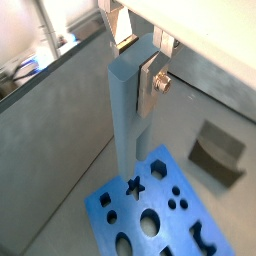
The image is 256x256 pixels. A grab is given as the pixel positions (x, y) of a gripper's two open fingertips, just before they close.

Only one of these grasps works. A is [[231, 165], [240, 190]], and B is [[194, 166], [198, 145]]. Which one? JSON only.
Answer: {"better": "A", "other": "off_balance"}

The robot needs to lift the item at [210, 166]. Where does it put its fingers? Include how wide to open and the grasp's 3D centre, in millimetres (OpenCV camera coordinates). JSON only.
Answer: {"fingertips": [[215, 179], [228, 164]], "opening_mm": 56, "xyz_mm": [248, 82, 397]}

